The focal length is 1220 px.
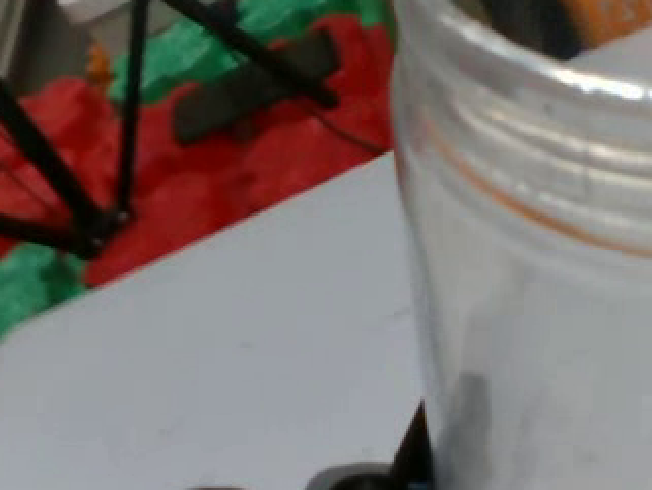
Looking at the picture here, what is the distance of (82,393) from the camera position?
77.2 cm

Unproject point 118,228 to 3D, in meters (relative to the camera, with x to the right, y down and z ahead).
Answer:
(-0.164, -0.013, 0.987)

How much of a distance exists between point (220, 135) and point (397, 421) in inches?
18.96

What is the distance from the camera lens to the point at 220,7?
1.297 meters

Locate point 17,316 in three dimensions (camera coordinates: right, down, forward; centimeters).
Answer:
(-24.4, 5.6, 99.3)

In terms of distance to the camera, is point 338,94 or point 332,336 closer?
point 332,336

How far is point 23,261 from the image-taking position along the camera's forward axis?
1036mm

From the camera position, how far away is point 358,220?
778 millimetres

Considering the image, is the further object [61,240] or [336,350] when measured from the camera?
[61,240]

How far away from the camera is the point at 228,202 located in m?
0.989

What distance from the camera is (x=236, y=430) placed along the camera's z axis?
0.681m

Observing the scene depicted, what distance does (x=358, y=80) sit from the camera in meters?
1.030

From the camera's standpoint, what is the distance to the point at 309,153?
0.968 meters

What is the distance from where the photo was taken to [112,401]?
0.753 metres

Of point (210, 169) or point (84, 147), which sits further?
point (84, 147)

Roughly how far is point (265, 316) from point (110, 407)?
107 millimetres

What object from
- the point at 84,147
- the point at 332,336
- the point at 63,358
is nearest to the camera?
the point at 332,336

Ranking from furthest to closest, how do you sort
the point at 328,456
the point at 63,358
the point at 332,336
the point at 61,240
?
the point at 61,240 → the point at 63,358 → the point at 332,336 → the point at 328,456

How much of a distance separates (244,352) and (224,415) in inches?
1.89

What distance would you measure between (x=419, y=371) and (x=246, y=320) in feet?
0.475

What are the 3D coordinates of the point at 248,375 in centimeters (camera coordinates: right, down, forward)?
(-4.4, 7.5, 71.3)

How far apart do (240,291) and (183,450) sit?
125 millimetres

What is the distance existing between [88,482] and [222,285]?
0.506 feet
